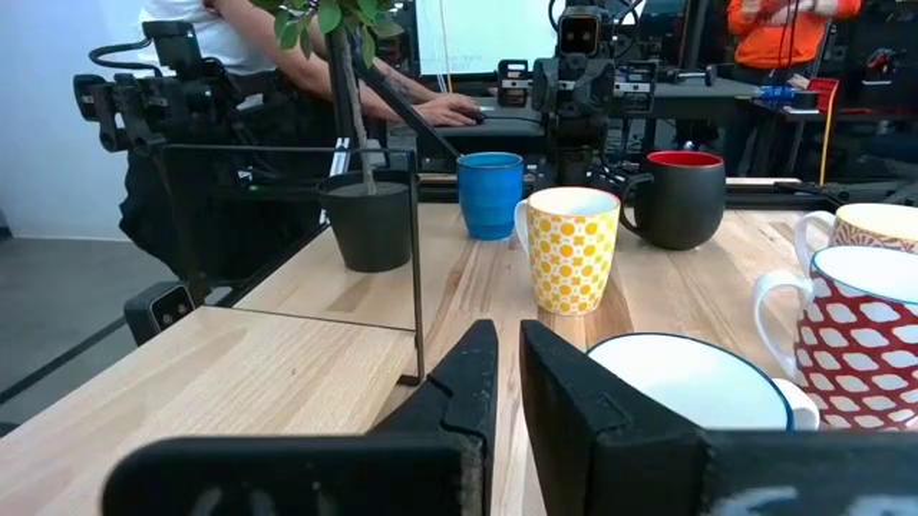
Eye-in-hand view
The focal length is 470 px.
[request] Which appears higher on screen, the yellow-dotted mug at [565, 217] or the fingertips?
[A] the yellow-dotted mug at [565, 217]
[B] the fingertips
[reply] A
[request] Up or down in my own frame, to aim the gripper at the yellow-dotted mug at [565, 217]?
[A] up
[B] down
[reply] B
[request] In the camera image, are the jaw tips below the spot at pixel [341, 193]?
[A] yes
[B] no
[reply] A
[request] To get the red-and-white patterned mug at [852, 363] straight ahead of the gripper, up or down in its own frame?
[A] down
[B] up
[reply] A
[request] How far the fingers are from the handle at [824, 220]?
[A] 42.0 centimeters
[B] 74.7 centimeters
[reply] A
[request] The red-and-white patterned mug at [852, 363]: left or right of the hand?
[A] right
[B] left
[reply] A
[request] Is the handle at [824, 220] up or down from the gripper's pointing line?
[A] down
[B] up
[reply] A
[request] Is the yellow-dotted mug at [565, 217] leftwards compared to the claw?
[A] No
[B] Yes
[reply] A
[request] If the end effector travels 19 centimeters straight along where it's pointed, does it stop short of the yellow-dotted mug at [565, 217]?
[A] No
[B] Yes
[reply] B
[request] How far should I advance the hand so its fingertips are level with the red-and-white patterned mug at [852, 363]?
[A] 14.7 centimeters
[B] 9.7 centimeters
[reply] A
